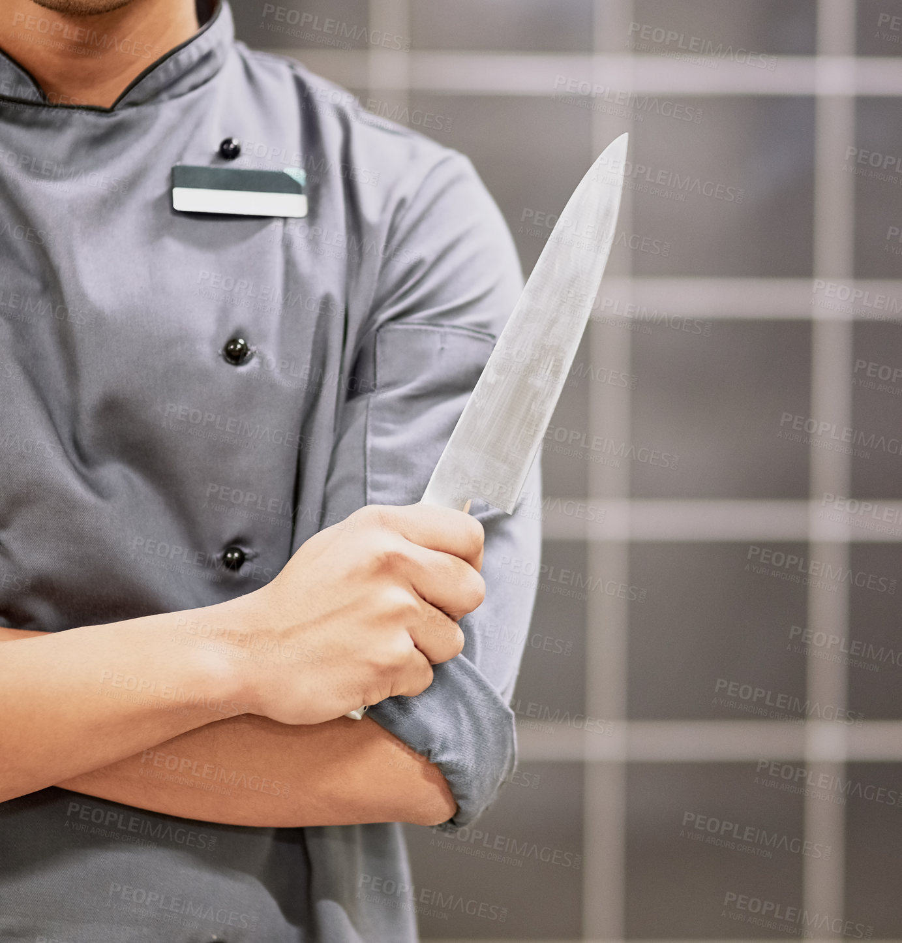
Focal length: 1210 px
What's the as-the-crow-flies distance from the name badge at pixel (239, 190) to the rolled up sleeve at pixel (407, 444)?
1) 0.07 m
2) 0.26 m
3) 0.11 m
4) 0.17 m
4
Find the depth of the rolled up sleeve at pixel (407, 444).
1) 2.12 m
2) 1.16 m
3) 0.63 m
4) 3.89 m
3
Estimate the true distance between the surface at (214, 289) and the chef's knife at pixel (533, 355).
1) 0.35 m
2) 0.17 m
2
If you stretched a string from the surface at (17, 224) straight to the surface at (460, 696), how long would it be?
1) 0.50 m
2) 0.34 m
2
From this vantage point, how far off is the name badge at pixel (239, 190)?
1) 1.37 m
2) 0.31 m
3) 0.65 m
4) 2.89 m
3
What's the range from the camera to the chef's knife at pixel (533, 355)?
1) 0.62 m
2) 0.36 m
1
please estimate depth for the surface at (17, 224)
1) 0.23 m
2) 0.63 m
3) 0.38 m
2
